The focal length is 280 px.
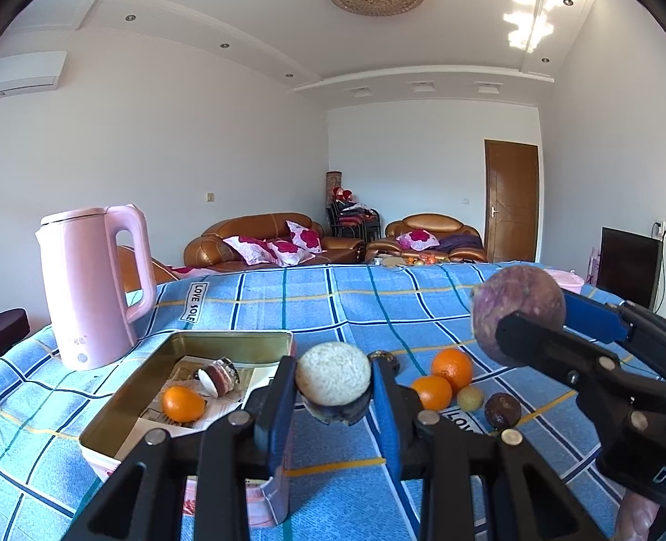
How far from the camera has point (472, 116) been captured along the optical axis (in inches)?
140.71

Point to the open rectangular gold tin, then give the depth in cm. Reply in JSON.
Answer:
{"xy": [112, 402], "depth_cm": 15.8}

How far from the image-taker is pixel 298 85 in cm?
351.8

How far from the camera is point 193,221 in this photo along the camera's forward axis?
2485 mm

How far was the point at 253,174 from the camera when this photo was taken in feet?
10.386

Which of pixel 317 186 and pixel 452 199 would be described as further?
pixel 317 186

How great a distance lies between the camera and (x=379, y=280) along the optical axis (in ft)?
1.649

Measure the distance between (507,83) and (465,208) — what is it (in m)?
2.109

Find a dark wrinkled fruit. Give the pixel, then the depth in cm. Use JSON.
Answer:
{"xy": [503, 410], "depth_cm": 18.5}

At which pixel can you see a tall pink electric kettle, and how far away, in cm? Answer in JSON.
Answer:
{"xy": [93, 287], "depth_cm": 27.6}

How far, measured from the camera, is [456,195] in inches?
155.29

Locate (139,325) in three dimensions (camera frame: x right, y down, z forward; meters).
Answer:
(-0.330, 0.086, 0.390)

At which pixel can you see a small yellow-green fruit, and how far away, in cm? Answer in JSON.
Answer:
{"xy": [470, 398], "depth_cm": 21.4}

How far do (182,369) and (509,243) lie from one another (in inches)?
180.74

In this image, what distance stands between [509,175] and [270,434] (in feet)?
15.460

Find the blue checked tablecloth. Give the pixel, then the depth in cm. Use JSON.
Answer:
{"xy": [342, 301], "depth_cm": 45.2}

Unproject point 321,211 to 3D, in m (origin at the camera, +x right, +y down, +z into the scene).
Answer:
(-0.182, -0.981, 4.579)

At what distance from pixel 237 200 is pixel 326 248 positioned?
1226mm

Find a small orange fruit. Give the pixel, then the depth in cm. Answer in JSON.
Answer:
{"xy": [183, 404], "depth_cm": 19.9}

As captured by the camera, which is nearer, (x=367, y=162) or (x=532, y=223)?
(x=532, y=223)

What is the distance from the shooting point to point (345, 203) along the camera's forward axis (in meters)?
4.213

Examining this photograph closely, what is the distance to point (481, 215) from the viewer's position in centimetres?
385.0

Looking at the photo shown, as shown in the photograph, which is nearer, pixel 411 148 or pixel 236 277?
pixel 236 277
